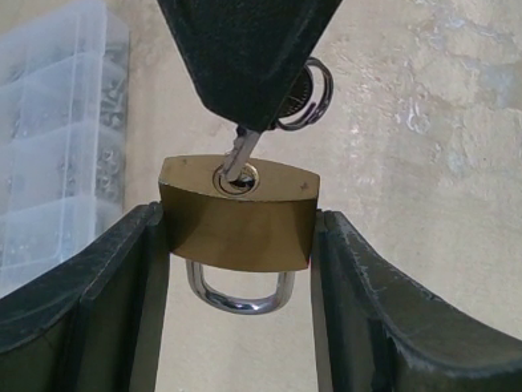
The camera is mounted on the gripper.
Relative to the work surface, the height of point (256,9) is 0.217m.
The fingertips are 0.157m off the work surface.
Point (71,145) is 0.039m above the work surface.
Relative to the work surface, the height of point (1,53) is 0.042m.
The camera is 0.282m above the work surface.
